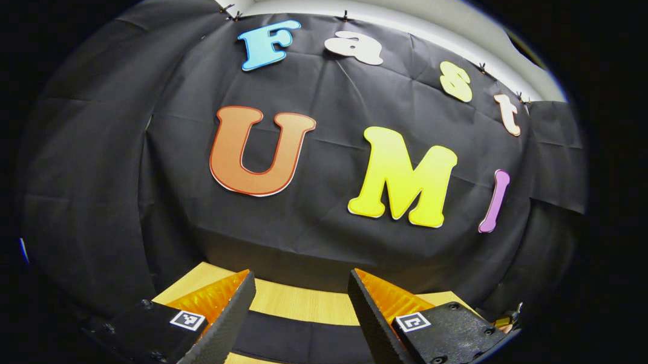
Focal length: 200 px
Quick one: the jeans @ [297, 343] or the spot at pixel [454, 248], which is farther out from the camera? the spot at pixel [454, 248]
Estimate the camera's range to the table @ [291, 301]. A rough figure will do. 607 millimetres
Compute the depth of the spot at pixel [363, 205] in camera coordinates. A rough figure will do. 634 millimetres
